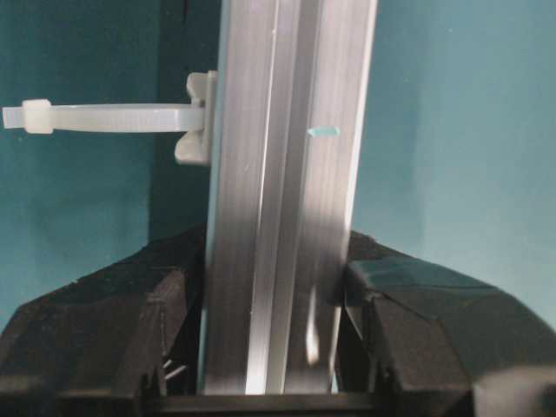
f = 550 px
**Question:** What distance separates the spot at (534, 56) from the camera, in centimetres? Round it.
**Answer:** 15 cm

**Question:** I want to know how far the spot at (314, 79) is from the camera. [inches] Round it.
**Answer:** 4 in

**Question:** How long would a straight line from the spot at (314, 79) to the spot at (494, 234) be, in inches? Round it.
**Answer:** 3 in

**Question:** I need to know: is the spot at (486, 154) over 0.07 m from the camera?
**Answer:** Yes

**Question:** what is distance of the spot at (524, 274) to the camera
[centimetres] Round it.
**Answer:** 16 cm

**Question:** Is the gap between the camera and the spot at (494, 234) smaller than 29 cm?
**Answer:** Yes

